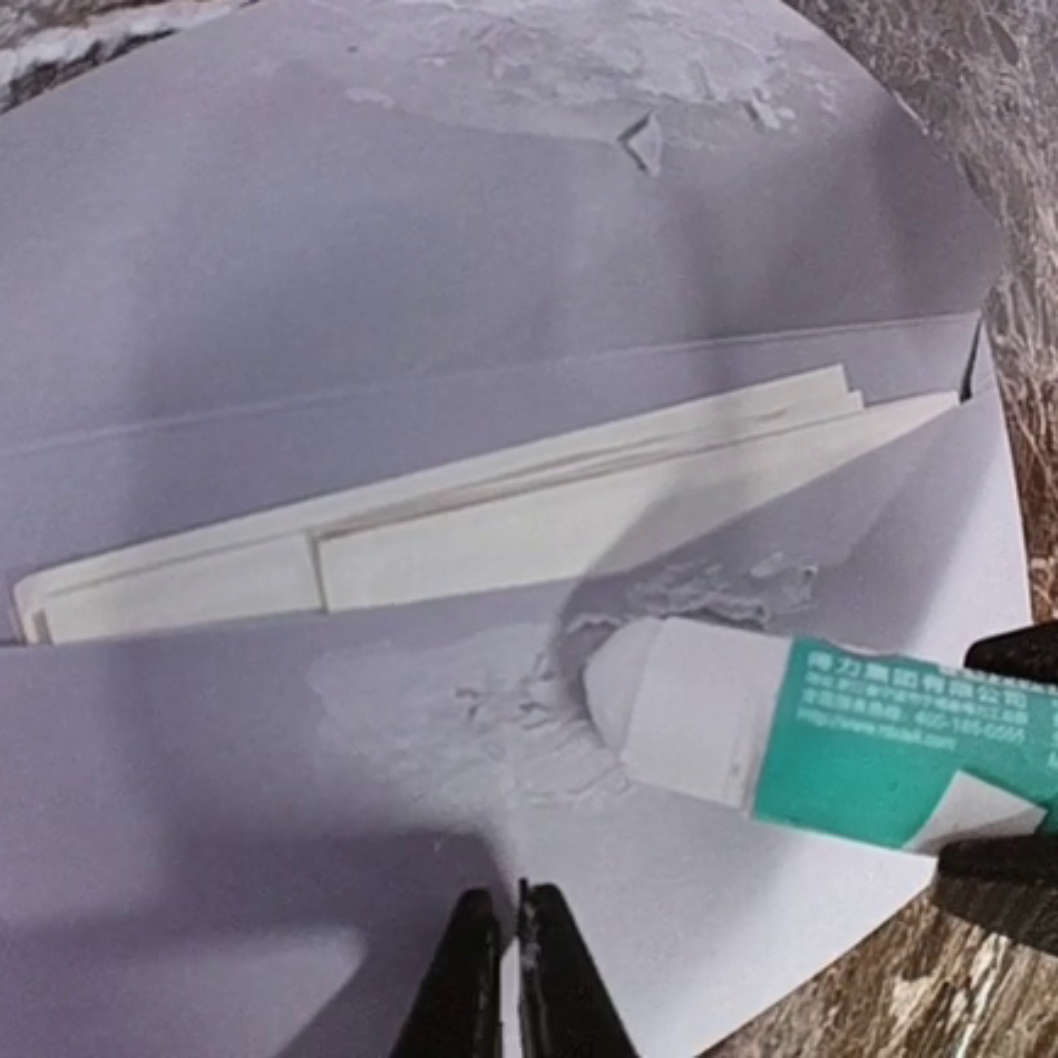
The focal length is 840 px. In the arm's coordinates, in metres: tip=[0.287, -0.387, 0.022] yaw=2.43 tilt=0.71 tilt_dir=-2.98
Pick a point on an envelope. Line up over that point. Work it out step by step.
Envelope: at (223, 284)
Where the gripper would land: (488, 904)
Offset right in the picture ≈ -0.033 m
Offset up in the picture ≈ 0.075 m
Picture right, in the arm's axes = (cos(yaw), sin(yaw)) = (cos(2.43), sin(2.43)) = (-0.757, 0.653)
Picture up, in the arm's axes = (-sin(yaw), cos(yaw)) = (-0.653, -0.757)
Move = offset right × picture right + offset up × picture up = -0.033 × (-0.757, 0.653) + 0.075 × (-0.653, -0.757) = (-0.024, -0.078) m
Goal = tip + move = (0.287, -0.387) + (-0.024, -0.078) = (0.263, -0.465) m
Length of the move = √((-0.024)² + (-0.078)²) = 0.082 m
Lined up already (within 0.02 m)? 0.082 ≥ 0.02, so no
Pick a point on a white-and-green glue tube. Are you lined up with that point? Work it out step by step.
White-and-green glue tube: at (888, 752)
Where the gripper would land: (488, 904)
Offset right in the picture ≈ 0.029 m
Offset up in the picture ≈ 0.023 m
Picture right, in the arm's axes = (cos(yaw), sin(yaw)) = (cos(2.43), sin(2.43)) = (-0.757, 0.653)
Picture up, in the arm's axes = (-sin(yaw), cos(yaw)) = (-0.653, -0.757)
Move = offset right × picture right + offset up × picture up = 0.029 × (-0.757, 0.653) + 0.023 × (-0.653, -0.757) = (-0.037, 0.002) m
Goal = tip + move = (0.287, -0.387) + (-0.037, 0.002) = (0.250, -0.385) m
Length of the move = √((-0.037)² + 0.002²) = 0.037 m
Lined up (within 0.02 m)? 0.037 ≥ 0.02, so no
